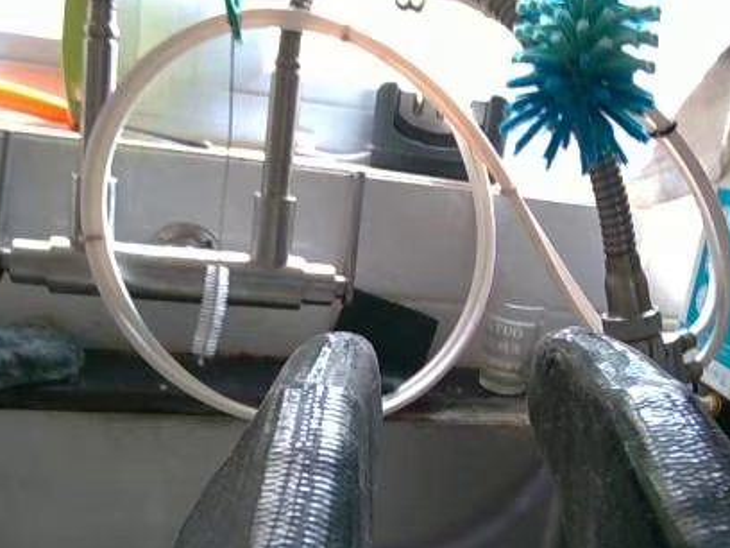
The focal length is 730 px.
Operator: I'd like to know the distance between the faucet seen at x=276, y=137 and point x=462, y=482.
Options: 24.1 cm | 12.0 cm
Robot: 24.1 cm
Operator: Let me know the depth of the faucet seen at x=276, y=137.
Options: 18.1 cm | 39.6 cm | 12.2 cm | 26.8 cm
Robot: 39.6 cm
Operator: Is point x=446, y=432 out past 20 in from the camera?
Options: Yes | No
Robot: No
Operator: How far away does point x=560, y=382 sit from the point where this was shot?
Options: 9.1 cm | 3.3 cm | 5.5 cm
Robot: 9.1 cm
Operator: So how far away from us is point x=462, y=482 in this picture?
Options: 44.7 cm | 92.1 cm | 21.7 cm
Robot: 44.7 cm
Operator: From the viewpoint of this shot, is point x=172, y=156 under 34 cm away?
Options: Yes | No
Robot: No
